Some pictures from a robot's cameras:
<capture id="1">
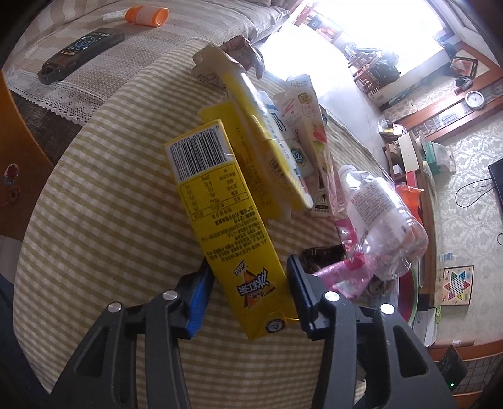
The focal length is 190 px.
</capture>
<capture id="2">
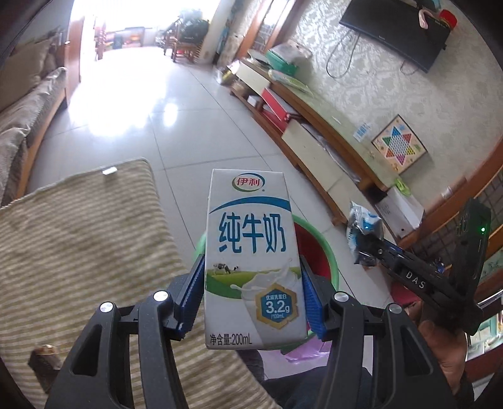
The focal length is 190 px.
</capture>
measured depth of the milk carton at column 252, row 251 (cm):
10.2
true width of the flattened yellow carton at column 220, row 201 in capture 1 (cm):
3.5
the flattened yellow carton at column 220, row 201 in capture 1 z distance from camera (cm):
9.8
